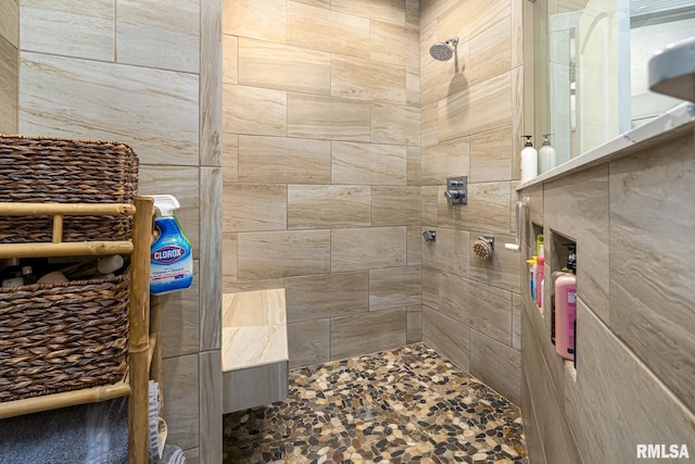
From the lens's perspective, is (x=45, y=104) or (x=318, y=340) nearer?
(x=45, y=104)

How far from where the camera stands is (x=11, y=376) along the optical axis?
1.83ft

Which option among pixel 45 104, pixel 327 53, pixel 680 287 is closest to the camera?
pixel 680 287

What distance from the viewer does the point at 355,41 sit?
2223 mm

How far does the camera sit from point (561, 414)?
76 cm

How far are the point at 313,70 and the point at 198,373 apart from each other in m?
1.91

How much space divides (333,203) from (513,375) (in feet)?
4.83

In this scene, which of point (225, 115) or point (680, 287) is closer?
point (680, 287)

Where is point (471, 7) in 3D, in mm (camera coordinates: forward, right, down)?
(1972, 773, -1397)

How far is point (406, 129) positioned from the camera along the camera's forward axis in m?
2.40

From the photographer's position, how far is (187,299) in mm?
955

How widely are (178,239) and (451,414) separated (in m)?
1.57

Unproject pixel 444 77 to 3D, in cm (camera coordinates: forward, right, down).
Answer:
(220, 68, -107)

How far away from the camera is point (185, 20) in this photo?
915 mm

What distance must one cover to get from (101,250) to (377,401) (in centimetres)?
158

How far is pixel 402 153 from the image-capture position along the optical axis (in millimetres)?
2395

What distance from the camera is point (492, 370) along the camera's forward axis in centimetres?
187

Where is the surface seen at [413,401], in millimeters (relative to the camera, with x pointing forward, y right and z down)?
(1740, 360, 930)

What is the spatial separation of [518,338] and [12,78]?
219 cm

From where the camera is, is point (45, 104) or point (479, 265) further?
point (479, 265)

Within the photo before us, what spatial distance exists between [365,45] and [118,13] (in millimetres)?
1750

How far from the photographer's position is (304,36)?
2.09 meters

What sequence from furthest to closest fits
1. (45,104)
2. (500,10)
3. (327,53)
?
(327,53) → (500,10) → (45,104)
